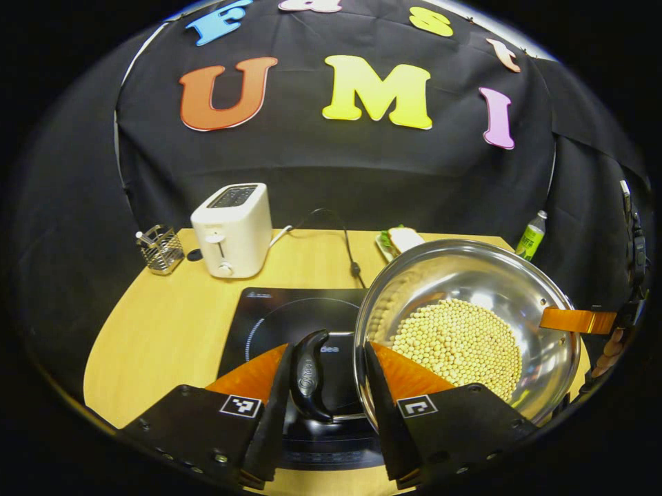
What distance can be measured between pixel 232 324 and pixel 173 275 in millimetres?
247

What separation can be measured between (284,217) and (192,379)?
55.6 centimetres

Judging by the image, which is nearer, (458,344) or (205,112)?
(458,344)

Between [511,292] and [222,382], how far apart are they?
0.314 m

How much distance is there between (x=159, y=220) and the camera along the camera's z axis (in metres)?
0.593

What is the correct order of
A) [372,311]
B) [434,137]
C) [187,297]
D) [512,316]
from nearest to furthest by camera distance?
[372,311] < [512,316] < [187,297] < [434,137]

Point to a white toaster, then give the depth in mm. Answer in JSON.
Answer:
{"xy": [234, 227], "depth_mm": 346}

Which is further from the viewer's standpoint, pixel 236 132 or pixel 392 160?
pixel 392 160

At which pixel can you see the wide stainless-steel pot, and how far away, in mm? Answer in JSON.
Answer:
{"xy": [482, 282], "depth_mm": 228}

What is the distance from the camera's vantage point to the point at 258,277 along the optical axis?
42.9 centimetres

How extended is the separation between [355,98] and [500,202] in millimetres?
674

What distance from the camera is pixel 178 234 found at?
1.819 ft

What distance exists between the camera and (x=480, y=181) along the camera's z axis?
2.072 ft

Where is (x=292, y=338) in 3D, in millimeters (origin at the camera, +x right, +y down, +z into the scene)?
(-50, 132, 259)

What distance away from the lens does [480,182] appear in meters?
0.633

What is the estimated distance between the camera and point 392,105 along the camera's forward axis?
0.518 m

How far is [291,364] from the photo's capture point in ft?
0.382

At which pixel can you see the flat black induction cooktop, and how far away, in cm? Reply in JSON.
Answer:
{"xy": [289, 324], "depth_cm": 28.2}

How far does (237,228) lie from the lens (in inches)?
13.75

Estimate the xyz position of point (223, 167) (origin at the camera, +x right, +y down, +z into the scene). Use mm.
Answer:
(-315, -269, 549)

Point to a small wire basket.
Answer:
(161,248)

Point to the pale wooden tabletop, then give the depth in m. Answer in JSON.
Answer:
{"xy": [172, 331], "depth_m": 0.275}
